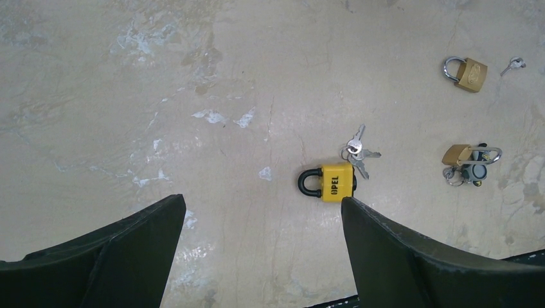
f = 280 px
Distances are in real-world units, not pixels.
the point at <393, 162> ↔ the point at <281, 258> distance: 18.8 cm
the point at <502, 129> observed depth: 37.4 cm
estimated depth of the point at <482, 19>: 36.4 cm
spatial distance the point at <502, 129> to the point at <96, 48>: 52.7 cm
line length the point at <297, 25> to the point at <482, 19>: 25.3 cm
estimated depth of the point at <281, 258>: 34.5 cm
